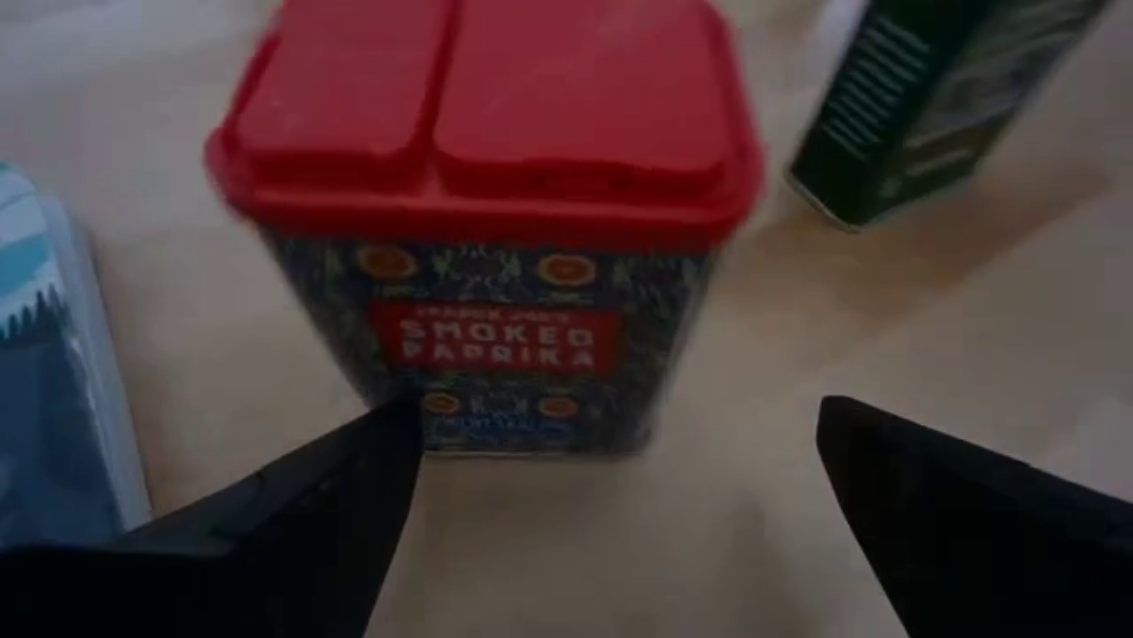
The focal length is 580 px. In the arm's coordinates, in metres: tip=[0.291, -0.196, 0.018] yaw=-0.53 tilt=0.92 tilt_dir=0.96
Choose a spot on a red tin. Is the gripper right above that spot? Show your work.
Red tin: at (487, 211)
Where the gripper would land: (623, 424)
Offset right in the picture ≈ -0.025 m
Offset up in the picture ≈ 0.001 m
Picture right, in the arm's axes = (cos(yaw), sin(yaw)) = (cos(-0.53), sin(-0.53)) = (0.863, -0.506)
Picture up, in the arm's axes = (-sin(yaw), cos(yaw)) = (0.506, 0.863)
Move = offset right × picture right + offset up × picture up = -0.025 × (0.863, -0.506) + 0.001 × (0.506, 0.863) = (-0.021, 0.014) m
Target = tip + move = (0.291, -0.196) + (-0.021, 0.014) = (0.270, -0.182) m
Length of the move = √((-0.021)² + 0.014²) = 0.025 m
Lined up (within 0.02 m)? 0.025 ≥ 0.02, so no
